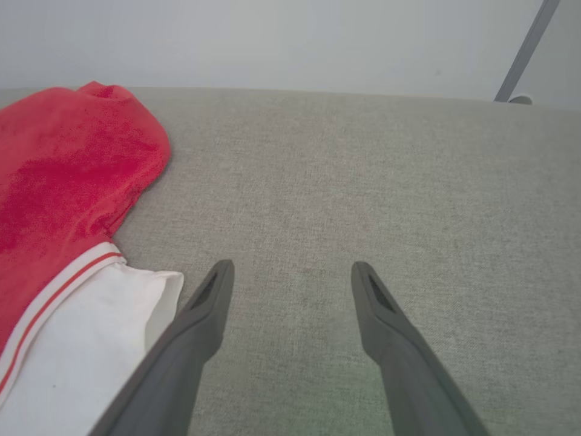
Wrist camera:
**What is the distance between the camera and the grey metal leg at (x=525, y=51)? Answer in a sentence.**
I'd estimate 43 centimeters.

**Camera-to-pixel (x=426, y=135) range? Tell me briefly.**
27 centimeters or so.

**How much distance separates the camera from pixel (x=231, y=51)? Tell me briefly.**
45 centimeters, roughly.

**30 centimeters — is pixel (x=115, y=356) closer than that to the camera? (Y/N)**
Y

